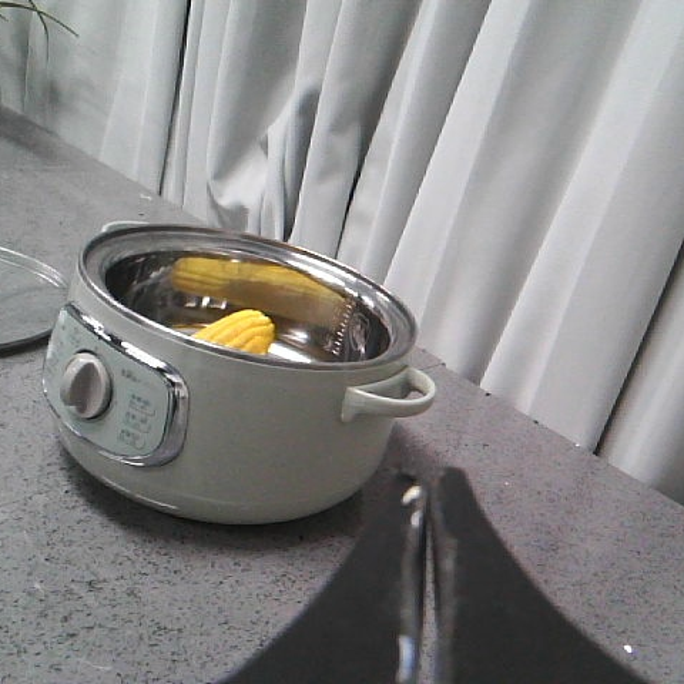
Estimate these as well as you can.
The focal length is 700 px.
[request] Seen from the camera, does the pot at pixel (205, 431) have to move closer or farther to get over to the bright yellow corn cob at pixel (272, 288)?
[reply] farther
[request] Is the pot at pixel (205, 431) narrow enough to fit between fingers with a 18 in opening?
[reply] Yes.
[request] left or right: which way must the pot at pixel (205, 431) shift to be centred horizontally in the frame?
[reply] right
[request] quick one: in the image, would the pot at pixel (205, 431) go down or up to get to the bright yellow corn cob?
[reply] up
